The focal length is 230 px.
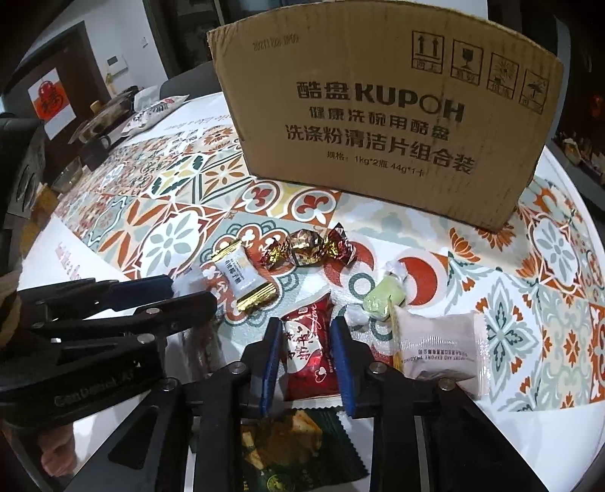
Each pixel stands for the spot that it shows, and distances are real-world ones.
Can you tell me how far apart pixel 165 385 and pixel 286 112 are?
170 millimetres

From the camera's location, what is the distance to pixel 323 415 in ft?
0.32

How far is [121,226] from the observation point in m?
0.23

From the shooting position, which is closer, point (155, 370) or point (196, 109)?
point (155, 370)

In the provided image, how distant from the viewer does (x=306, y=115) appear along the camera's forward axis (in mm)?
136

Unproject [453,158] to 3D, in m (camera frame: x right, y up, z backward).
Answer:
(0.093, 0.065, -0.116)

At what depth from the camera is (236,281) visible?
0.14m

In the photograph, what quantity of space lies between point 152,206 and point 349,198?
228mm

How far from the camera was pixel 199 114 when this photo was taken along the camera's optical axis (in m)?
0.43

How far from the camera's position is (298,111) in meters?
0.14

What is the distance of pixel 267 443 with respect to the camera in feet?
0.28

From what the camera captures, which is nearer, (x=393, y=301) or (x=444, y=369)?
(x=444, y=369)

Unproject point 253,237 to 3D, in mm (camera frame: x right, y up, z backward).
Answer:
(-41, 18, -177)

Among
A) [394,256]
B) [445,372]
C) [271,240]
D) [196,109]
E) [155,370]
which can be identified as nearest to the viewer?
[155,370]

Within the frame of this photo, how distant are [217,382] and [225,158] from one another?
26.8 centimetres

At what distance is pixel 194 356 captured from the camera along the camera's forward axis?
12.8cm

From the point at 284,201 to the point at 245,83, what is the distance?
0.341 feet

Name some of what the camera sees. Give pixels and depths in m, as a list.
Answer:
- green packet [287,450]: 0.084 m
- pale wrapped packet [442,348]: 0.088 m
- small green candy [380,301]: 0.122 m
- shiny twist-wrapped chocolate [306,246]: 0.142 m
- box [378,129]: 0.125 m
- red pouch [308,352]: 0.104 m
